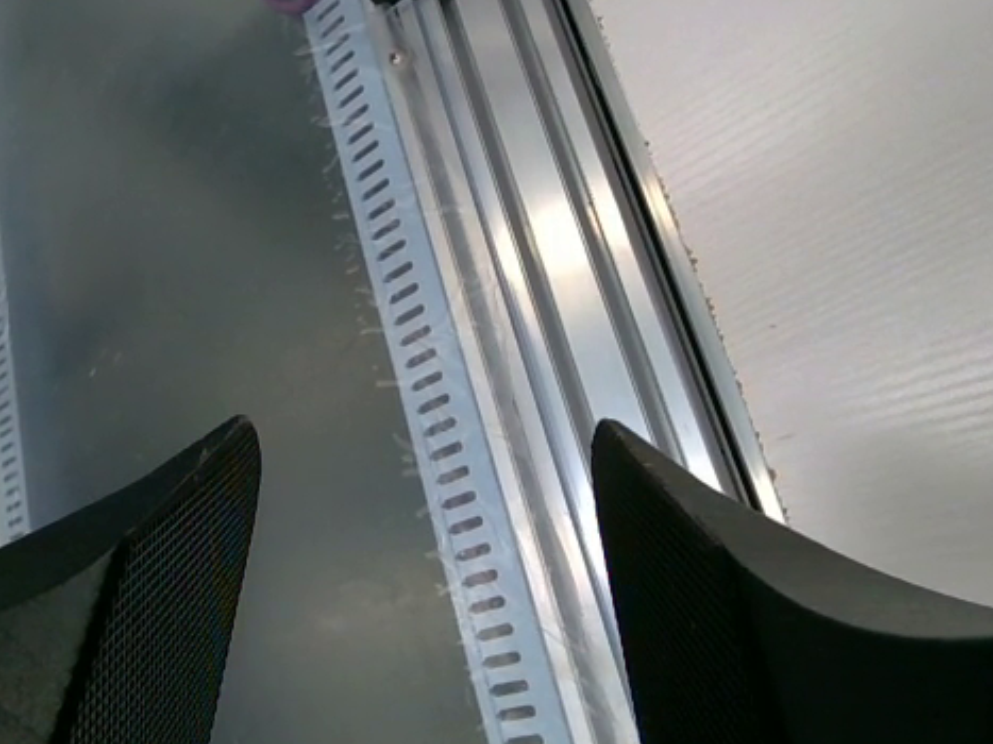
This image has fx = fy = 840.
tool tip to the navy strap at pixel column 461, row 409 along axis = no navy strap in view
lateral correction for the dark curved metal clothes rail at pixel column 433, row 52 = not visible
rail pixel = column 477, row 139
